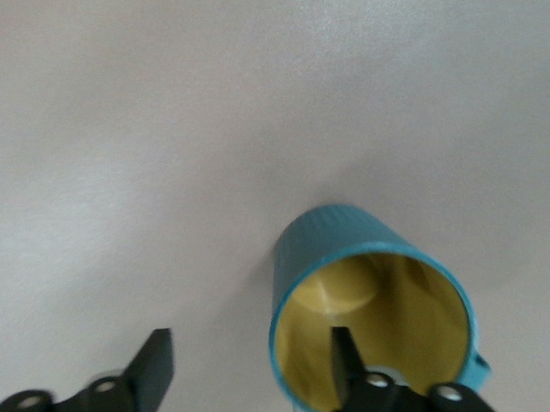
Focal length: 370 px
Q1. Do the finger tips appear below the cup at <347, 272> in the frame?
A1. Yes

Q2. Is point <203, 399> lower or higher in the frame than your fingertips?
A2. Lower

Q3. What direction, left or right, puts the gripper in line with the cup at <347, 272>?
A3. Right

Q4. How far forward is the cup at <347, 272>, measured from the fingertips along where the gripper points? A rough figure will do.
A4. 3 inches

